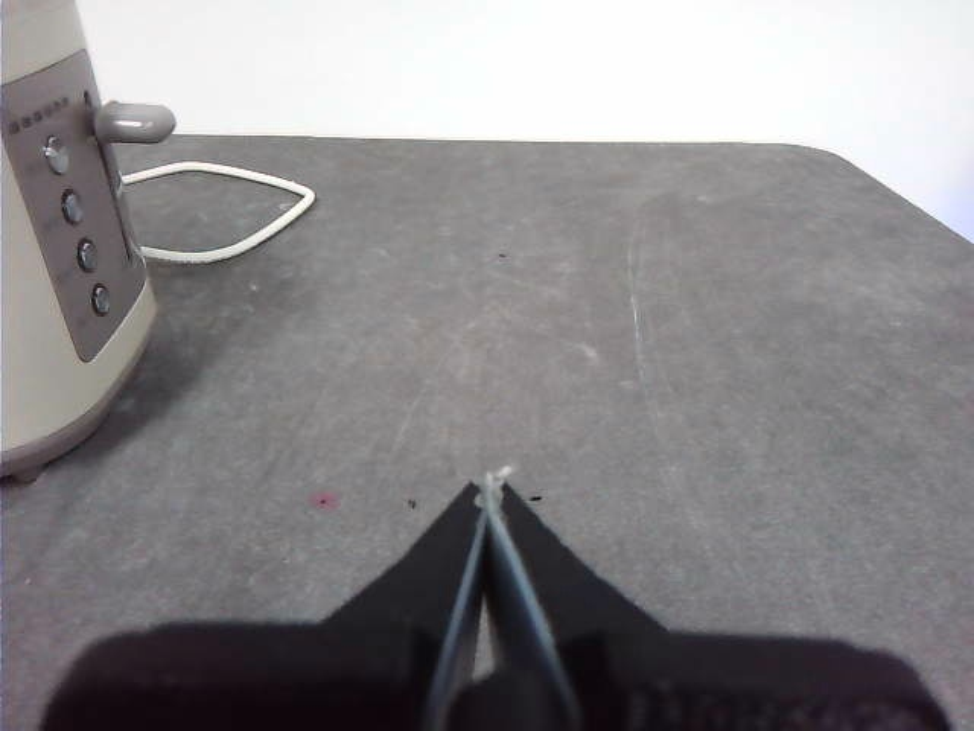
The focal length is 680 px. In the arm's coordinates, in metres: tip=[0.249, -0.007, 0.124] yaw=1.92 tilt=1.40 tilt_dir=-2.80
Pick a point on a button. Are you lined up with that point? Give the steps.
Button: pixel (55, 151)
Spot straight below the gripper: below the image
Error right in the image ≈ -0.169 m
Error up in the image ≈ 0.165 m
Image right, in the arm's axes = (cos(yaw), sin(yaw)) = (cos(1.92), sin(1.92)) = (-0.342, 0.940)
Image up, in the arm's axes = (-sin(yaw), cos(yaw)) = (-0.940, -0.342)
Move = error right × image right + error up × image up = -0.169 × (-0.342, 0.940) + 0.165 × (-0.940, -0.342) = (-0.097, -0.215) m
Goal = tip + move = (0.249, -0.007) + (-0.097, -0.215) = (0.152, -0.222) m
Length of the move = √((-0.097)² + (-0.215)²) = 0.236 m
Lined up (within 0.02 m)? 0.236 ≥ 0.02, so no
